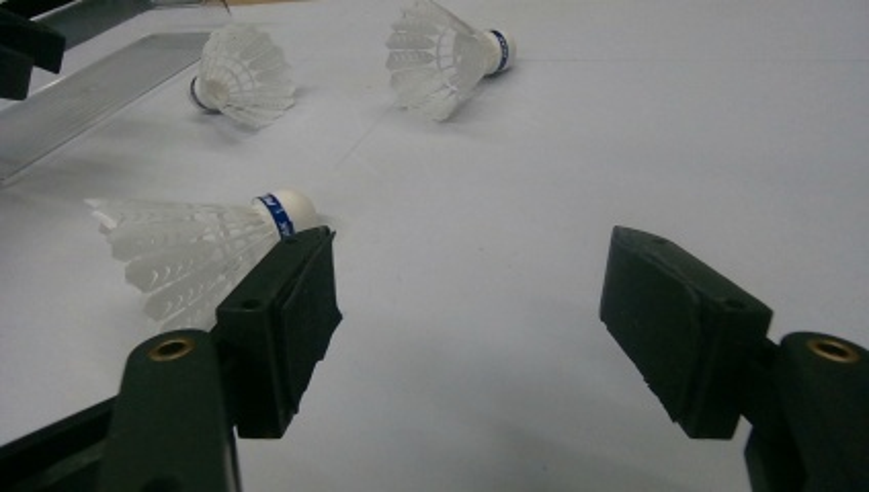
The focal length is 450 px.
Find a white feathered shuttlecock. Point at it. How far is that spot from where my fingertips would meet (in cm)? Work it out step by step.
Where the fingertips would meet: at (469, 271), depth ≈ 11.2 cm
White feathered shuttlecock: at (445, 54), depth ≈ 25.4 cm
Forward = object depth - fingertip depth = 25.4 - 11.2 = 14.2 cm
Right of the fingertips ≈ -0.2 cm
Down from the fingertips ≈ -11.6 cm
Distance = √(forward² + right² + down²) = √(14.2² + (-0.2)² + (-11.6)²) = 18.3 cm
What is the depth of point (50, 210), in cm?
26.4
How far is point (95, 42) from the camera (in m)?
0.52
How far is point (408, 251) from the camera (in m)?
0.19
